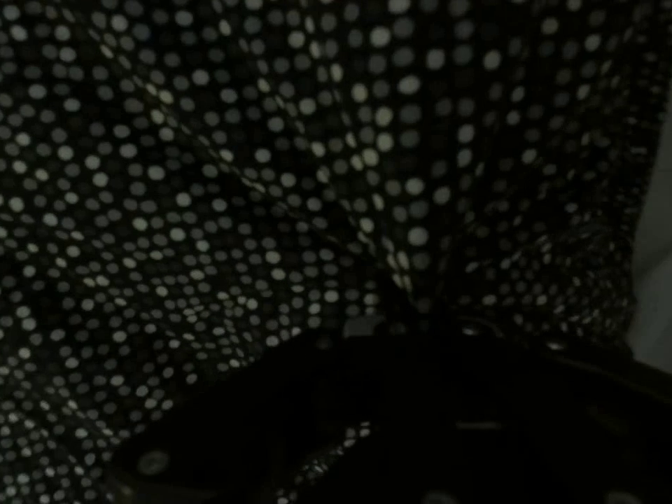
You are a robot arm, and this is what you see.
Say the depth of pixel (654, 381). Measure in centimetres. Reply in plain English.
=> The camera is 11 centimeters from pixel (654, 381).
Q: distance between pixel (636, 388) and pixel (365, 302)? Measure in centimetres. Reply in plain English.
=> About 8 centimeters.
Depth to pixel (563, 351), please. Measure in centimetres. Reply in plain English.
=> The depth is 12 centimeters.
